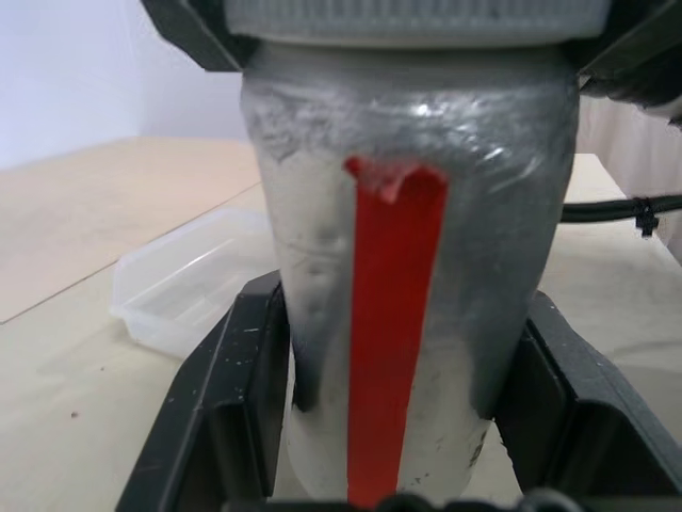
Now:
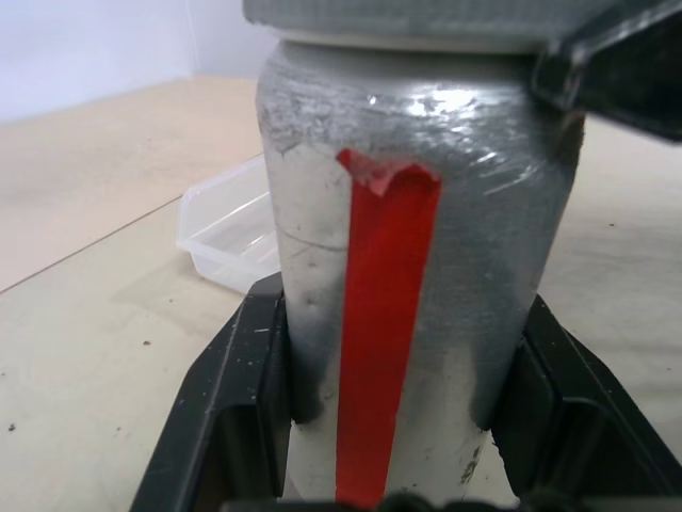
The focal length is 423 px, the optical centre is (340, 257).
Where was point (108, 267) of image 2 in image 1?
[36, 336]
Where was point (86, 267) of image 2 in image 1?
[12, 337]
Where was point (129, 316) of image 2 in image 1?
[57, 387]
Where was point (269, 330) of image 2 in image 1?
on the gripper
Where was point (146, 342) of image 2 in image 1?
[74, 414]
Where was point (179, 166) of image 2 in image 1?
[118, 230]
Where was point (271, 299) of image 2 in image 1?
on the gripper
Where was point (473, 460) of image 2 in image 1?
on the gripper
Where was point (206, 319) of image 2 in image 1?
[138, 386]
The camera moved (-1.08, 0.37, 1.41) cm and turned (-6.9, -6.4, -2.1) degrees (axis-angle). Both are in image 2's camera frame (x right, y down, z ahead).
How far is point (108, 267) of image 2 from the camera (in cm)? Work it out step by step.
Same point in image 1: (36, 336)
Lens distortion: small
Corrected for the turn = (36, 336) rotated by (6.9, 6.4, 2.1) degrees = (104, 271)
Disparity in x = 104 − 108 = -4 px, too small to triangulate
Estimated depth ≈ 24.6 cm
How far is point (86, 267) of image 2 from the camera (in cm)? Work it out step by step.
Same point in image 1: (12, 337)
Lens distortion: small
Corrected for the turn = (12, 337) rotated by (6.9, 6.4, 2.1) degrees = (84, 271)
Disparity in y = 271 − 267 = 4 px, too small to triangulate
Estimated depth ≈ 24.7 cm
